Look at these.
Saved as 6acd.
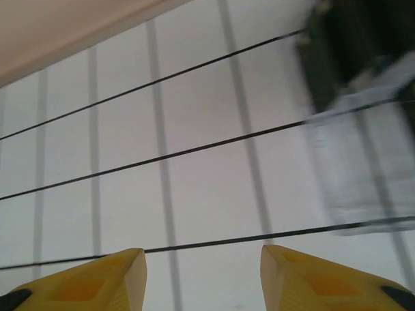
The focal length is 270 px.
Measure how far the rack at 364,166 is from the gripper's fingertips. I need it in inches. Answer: 7.9 inches
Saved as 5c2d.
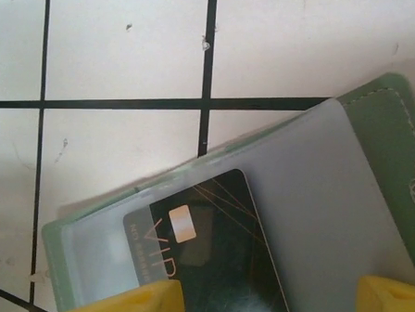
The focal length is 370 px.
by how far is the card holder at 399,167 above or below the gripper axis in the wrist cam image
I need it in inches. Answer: 1.1 inches up
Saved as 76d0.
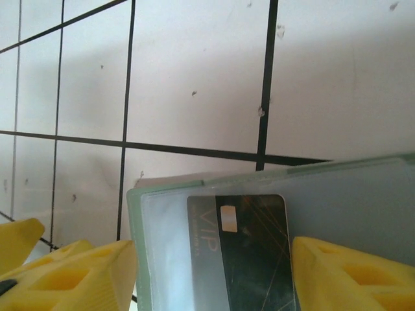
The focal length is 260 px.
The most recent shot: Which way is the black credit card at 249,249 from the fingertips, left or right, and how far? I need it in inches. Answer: 0.7 inches right
